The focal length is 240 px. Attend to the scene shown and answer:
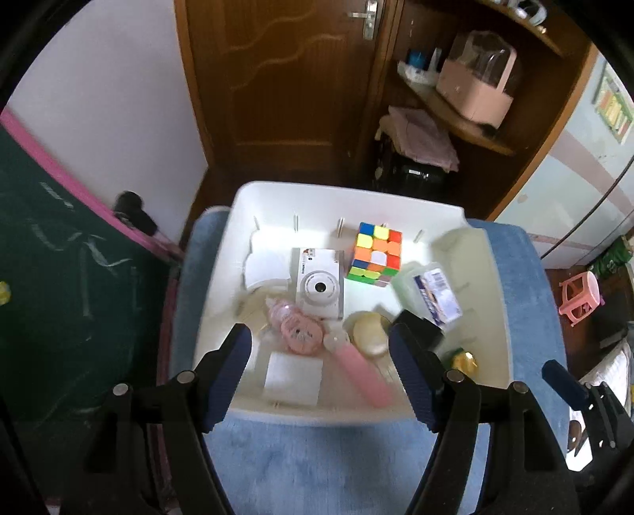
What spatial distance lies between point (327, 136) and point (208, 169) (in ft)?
2.294

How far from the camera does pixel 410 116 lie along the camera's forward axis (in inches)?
34.65

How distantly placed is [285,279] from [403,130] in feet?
2.827

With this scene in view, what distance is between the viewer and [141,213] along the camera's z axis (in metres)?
0.343

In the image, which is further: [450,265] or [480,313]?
[450,265]

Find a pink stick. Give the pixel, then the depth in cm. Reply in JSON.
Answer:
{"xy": [359, 370], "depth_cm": 24.3}

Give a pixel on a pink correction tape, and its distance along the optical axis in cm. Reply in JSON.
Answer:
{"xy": [299, 331], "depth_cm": 24.8}

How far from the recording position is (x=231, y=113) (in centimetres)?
97.3

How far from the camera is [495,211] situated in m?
0.674

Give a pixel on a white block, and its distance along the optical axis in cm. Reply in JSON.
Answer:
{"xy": [293, 378], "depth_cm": 22.4}

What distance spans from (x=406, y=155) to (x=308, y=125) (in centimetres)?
54.4

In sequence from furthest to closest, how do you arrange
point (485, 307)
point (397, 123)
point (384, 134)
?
point (384, 134)
point (397, 123)
point (485, 307)

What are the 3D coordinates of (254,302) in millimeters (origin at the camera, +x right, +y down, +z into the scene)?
(-72, 42, 267)

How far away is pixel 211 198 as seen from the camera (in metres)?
1.201

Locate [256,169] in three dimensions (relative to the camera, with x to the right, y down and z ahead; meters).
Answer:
(-0.357, -0.556, 1.320)

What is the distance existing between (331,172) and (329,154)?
0.129m

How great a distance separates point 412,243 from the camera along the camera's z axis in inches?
13.54

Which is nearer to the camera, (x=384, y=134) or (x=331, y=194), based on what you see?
(x=331, y=194)

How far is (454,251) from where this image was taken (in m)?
0.322

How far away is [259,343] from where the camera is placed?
265 millimetres
